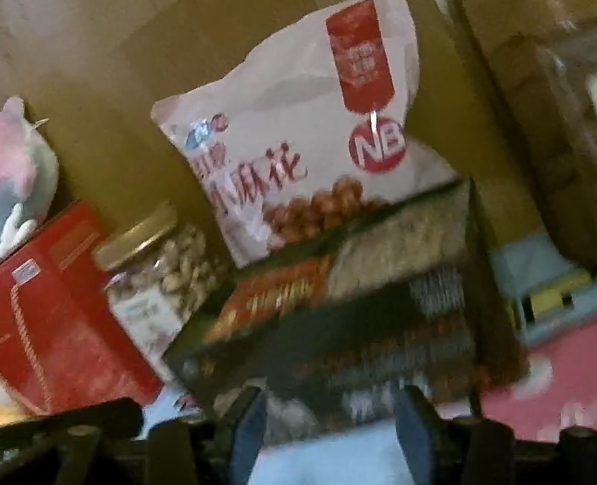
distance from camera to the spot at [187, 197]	486 millimetres
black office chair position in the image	black office chair not visible
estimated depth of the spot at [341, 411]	268 millimetres
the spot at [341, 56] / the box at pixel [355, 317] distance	217 millimetres
